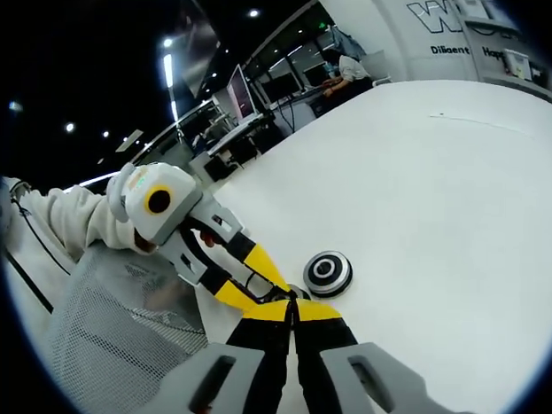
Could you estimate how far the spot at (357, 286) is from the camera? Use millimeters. Approximately 136 mm.
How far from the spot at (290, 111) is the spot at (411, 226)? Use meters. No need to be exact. My estimate is 2.14 m.
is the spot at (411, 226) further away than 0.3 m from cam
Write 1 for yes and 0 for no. 0
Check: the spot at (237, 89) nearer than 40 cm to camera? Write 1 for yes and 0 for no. 0
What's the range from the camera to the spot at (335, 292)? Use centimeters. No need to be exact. 13 cm or so.
